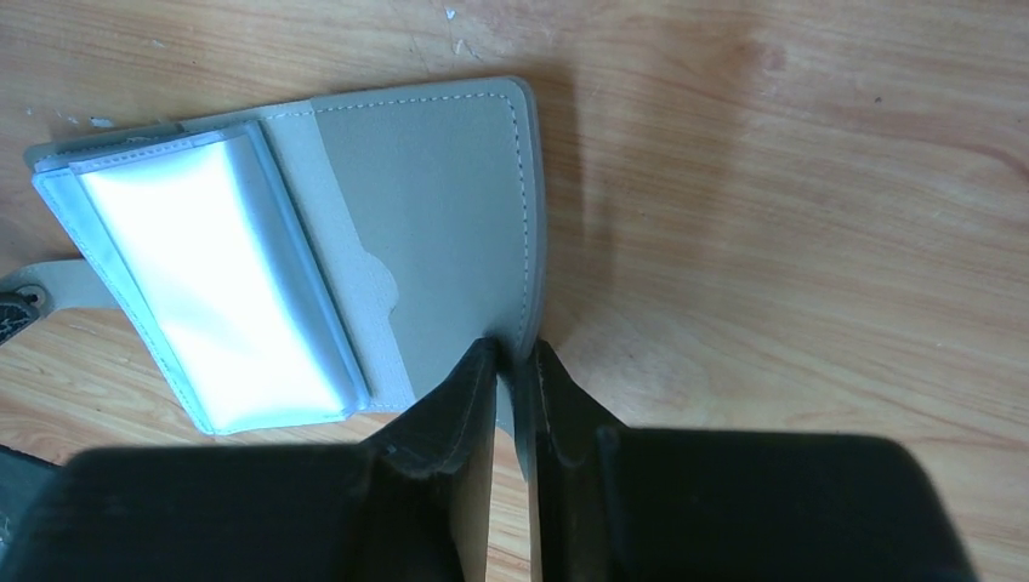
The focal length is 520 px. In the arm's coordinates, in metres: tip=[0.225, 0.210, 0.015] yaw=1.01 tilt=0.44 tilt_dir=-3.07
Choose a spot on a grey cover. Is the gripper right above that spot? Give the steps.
Grey cover: pixel (438, 206)
Spot straight below the gripper: (493, 341)
Error right in the picture ≈ -0.013 m
Error up in the picture ≈ 0.041 m
Picture right, in the arm's axes = (cos(yaw), sin(yaw)) = (cos(1.01), sin(1.01)) = (0.532, 0.847)
Picture up, in the arm's axes = (-sin(yaw), cos(yaw)) = (-0.847, 0.532)
Move = error right × picture right + error up × picture up = -0.013 × (0.532, 0.847) + 0.041 × (-0.847, 0.532) = (-0.042, 0.011) m
Target = tip + move = (0.225, 0.210) + (-0.042, 0.011) = (0.183, 0.221) m
Distance to move = √((-0.042)² + 0.011²) = 0.043 m
Lined up (within 0.02 m)? 0.043 ≥ 0.02, so no
